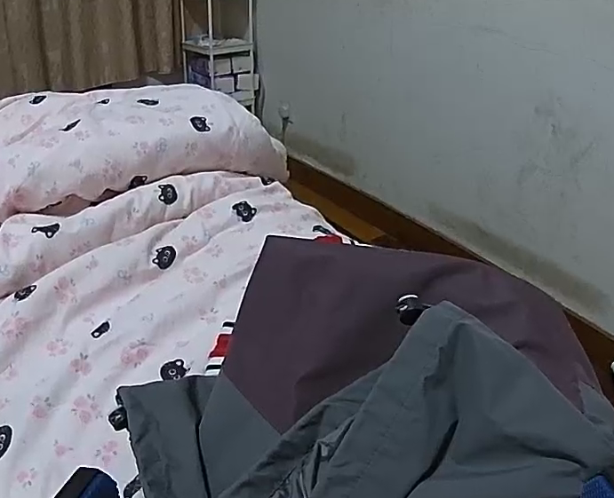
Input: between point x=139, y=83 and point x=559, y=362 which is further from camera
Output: point x=139, y=83
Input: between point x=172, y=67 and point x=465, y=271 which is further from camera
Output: point x=172, y=67
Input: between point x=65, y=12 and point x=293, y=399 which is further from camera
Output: point x=65, y=12
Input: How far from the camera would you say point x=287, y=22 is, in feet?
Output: 6.3 ft
